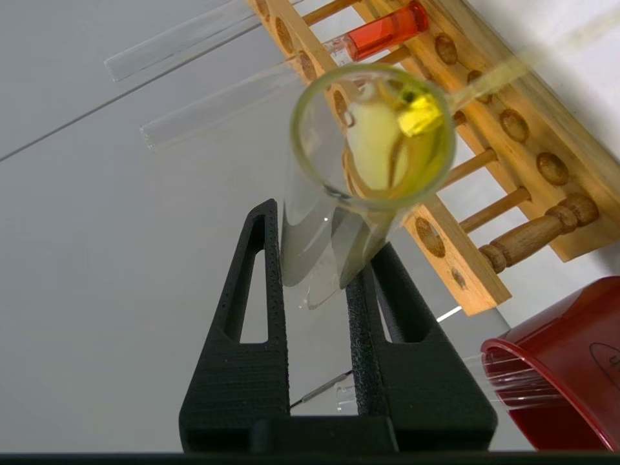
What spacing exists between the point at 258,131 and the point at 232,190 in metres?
0.075

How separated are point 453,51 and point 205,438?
9.59 inches

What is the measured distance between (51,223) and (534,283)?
0.467m

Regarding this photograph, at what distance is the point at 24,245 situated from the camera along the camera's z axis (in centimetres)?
42.7

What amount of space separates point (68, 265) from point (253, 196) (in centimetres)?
21.1

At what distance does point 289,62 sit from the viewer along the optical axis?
25.8 cm

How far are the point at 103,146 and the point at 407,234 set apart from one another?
0.351m

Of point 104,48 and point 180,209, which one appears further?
point 104,48

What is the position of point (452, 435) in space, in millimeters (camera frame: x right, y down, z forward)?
(23, 33, 70)

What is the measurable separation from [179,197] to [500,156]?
316mm

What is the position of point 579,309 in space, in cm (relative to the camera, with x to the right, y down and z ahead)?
(11.7, 3.3, 19.2)

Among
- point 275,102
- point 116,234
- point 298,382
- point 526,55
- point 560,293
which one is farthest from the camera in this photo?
point 275,102

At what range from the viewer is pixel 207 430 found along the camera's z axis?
6.8 cm

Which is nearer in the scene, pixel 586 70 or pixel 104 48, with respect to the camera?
pixel 586 70

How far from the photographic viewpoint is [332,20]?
1.291 feet

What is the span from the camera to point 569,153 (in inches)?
8.17

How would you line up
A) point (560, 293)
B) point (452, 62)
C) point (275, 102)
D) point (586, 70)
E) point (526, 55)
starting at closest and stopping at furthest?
point (586, 70), point (526, 55), point (452, 62), point (560, 293), point (275, 102)

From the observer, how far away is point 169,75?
0.484 m

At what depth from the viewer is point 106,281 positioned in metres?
0.418

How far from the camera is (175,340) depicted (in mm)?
400

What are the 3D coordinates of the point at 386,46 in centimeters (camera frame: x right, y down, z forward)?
(4.4, -10.9, 24.8)

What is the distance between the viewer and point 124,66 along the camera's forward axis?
24.1 cm

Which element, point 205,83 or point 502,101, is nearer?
point 502,101
